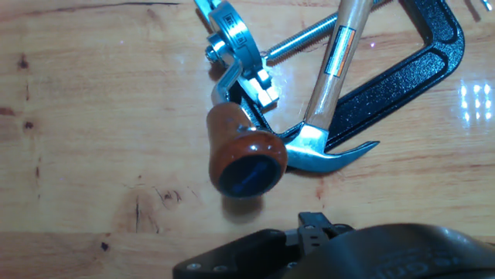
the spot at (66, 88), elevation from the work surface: 0.0 cm
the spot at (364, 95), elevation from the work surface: 1.5 cm
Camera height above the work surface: 41.8 cm
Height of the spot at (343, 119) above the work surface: 1.8 cm
